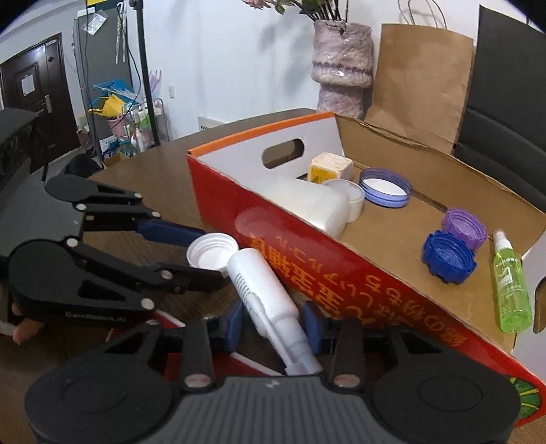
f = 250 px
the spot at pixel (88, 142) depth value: 228.3 cm
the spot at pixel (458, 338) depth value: 8.6 cm
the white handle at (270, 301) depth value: 13.5 cm
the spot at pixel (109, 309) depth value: 10.1 cm
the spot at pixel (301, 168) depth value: 29.8 cm
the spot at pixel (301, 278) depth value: 16.2 cm
